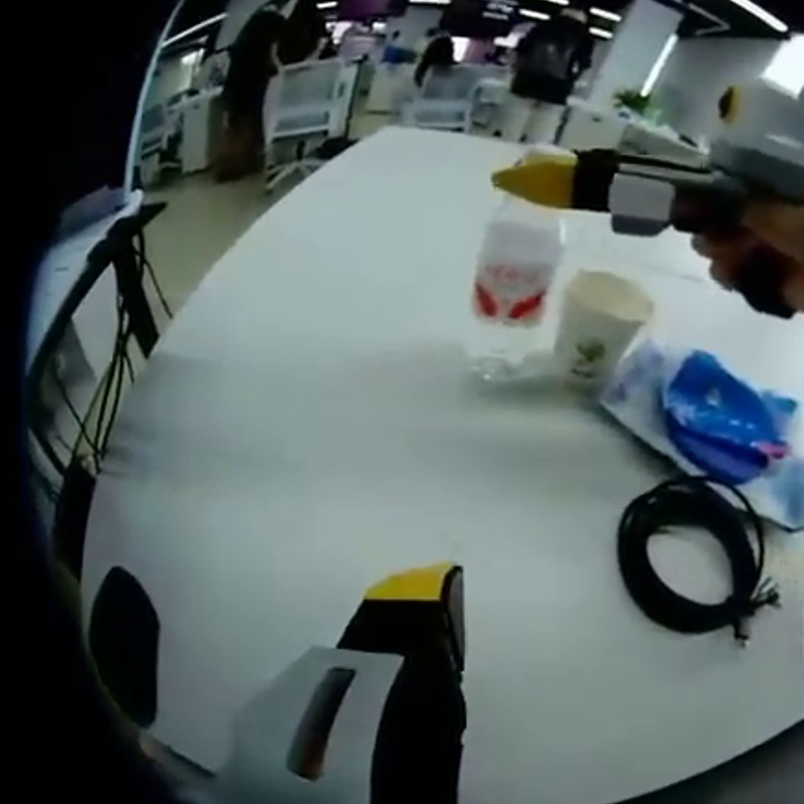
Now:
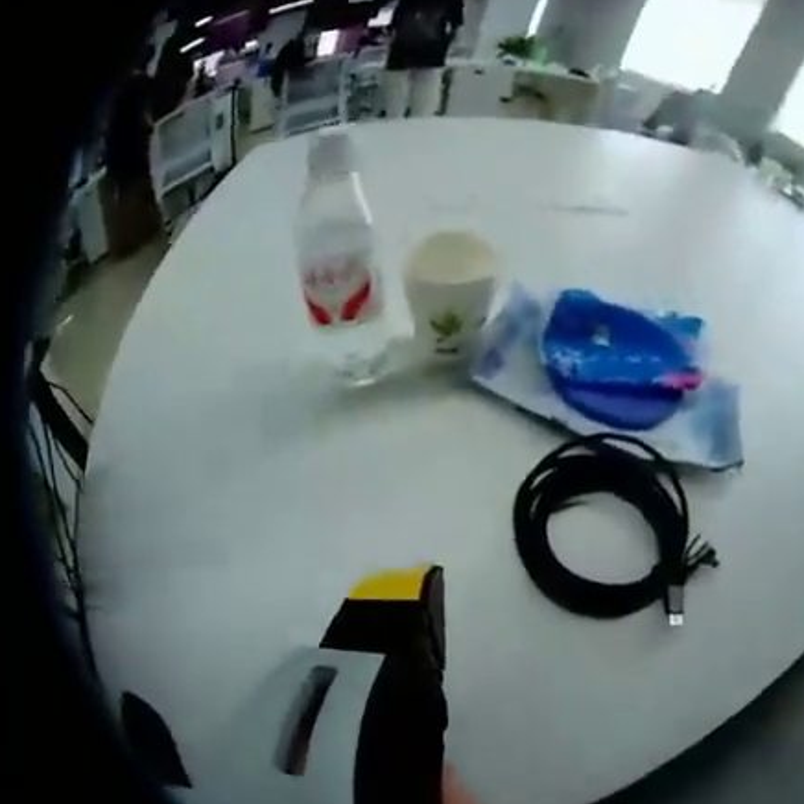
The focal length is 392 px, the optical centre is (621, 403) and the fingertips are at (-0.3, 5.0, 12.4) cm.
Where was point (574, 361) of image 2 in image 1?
[688, 412]
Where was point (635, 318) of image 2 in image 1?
[742, 388]
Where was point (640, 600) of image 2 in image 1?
[714, 622]
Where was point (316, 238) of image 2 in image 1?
[513, 237]
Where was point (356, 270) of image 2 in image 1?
[539, 278]
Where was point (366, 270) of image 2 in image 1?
[545, 280]
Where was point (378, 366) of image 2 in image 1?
[516, 369]
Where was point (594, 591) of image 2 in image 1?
[680, 606]
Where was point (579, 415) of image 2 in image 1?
[684, 458]
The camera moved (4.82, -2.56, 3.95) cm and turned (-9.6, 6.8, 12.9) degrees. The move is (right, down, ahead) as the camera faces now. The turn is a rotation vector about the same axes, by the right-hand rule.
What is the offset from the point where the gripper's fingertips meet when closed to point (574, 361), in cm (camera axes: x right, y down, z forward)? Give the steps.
In image 1: (688, 412)
Lens distortion: small
Without the rotation = (688, 412) rotated by (9.6, -6.8, -12.9) degrees = (635, 337)
Shift in x = 635 - 574 = 61 px
Pixels from centre = 635 - 621 = 14 px
Depth = (focal length * move right - pixels from centre * move ahead) / shift = (392 * 4.82 - 14 * 3.95) / 61 = (1889.44 - 55.3) / 61 = 1834.14 / 61 = 30.1 cm
Right of the camera = (x - centre x) * depth / focal length = (574 - 621) * 30.1 / 392 = -3.6 cm
Down from the camera = (y - centre y) * depth / focal length = (361 - 403) * 30.1 / 392 = -3.2 cm
From the fingertips = (right, down, depth) - fingertips = (-3.6, -3.2, 30.1) - (-0.3, 5.0, 12.4) = (-3.3, -8.2, 17.7) cm
Between the fingers? no
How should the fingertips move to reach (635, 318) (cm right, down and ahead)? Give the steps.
In image 1: (742, 388)
Lens distortion: too large to triangulate
Depth ≈ 32.0 cm
Right of the camera ≈ 1.1 cm
Down from the camera ≈ -7.1 cm
From the fingertips = (right, down, depth) - fingertips = (1.1, -7.1, 32.0) - (-0.3, 5.0, 12.4) = (1.4, -12.1, 19.6) cm
Between the fingers? no
